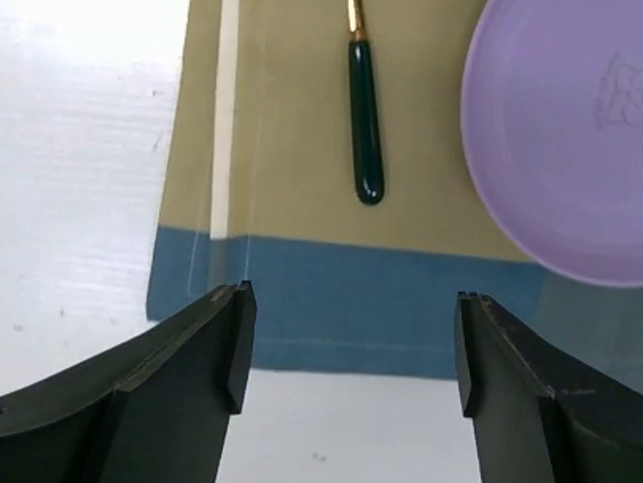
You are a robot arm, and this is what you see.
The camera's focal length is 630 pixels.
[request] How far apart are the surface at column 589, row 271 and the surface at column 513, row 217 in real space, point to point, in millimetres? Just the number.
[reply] 52
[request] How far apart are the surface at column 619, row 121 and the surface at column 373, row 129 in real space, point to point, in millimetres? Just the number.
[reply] 131
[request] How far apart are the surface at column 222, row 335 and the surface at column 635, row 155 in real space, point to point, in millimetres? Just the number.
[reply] 275
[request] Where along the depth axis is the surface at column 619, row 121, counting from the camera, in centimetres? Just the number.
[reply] 31.5
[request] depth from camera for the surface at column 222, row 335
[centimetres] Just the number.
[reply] 13.4
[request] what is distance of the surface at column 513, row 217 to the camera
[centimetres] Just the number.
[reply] 32.4
